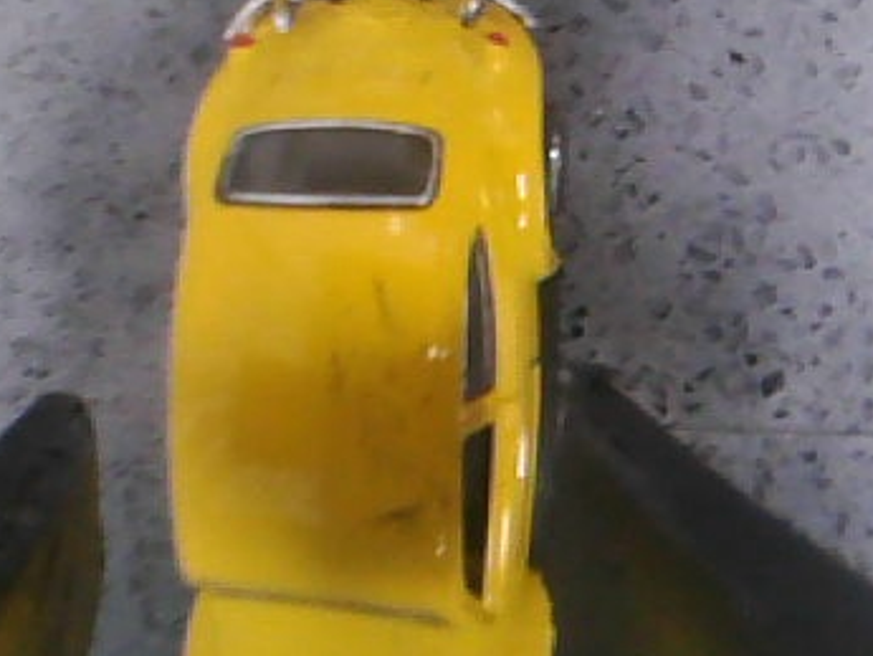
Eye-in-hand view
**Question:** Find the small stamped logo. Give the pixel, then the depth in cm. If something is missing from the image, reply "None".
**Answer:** None

